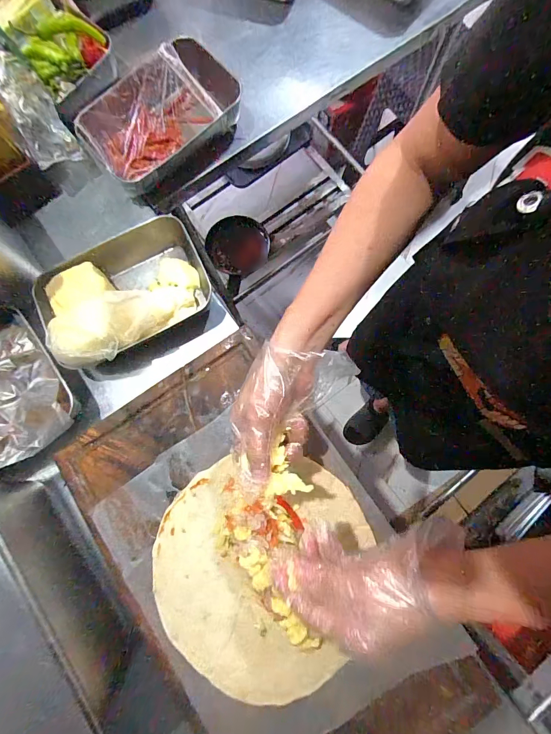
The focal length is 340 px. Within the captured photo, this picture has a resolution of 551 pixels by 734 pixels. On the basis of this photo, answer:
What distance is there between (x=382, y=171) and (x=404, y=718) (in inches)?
21.97

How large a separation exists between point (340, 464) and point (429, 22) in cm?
73.2

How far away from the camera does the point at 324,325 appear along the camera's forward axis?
323mm

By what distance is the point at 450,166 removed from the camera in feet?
0.940

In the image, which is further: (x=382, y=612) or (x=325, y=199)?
(x=325, y=199)

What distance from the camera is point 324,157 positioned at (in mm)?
1220

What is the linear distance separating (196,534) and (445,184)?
17.79 inches

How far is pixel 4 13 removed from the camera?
19.52 inches

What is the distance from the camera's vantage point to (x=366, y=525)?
0.392 m

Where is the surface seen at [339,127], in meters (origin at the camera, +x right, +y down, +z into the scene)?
(0.207, -0.769, 1.091)

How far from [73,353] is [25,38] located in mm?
498

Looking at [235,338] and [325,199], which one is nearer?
[235,338]

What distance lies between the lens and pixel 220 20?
23.26 inches

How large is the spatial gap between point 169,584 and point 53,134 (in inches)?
25.06

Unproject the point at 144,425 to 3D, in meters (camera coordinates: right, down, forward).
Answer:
(-0.168, 0.075, 0.436)

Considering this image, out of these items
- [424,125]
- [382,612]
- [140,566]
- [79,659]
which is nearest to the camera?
[382,612]

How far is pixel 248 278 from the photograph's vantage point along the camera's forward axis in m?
1.161

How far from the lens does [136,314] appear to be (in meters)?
0.436

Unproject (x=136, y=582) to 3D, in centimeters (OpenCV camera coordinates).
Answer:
(-16.5, 25.6, 40.4)

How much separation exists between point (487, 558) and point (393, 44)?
2.439ft

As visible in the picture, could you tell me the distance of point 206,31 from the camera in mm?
598

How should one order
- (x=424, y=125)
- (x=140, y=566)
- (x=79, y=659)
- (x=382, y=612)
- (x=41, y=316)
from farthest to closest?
1. (x=41, y=316)
2. (x=140, y=566)
3. (x=79, y=659)
4. (x=424, y=125)
5. (x=382, y=612)

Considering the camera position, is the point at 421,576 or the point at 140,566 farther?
the point at 140,566
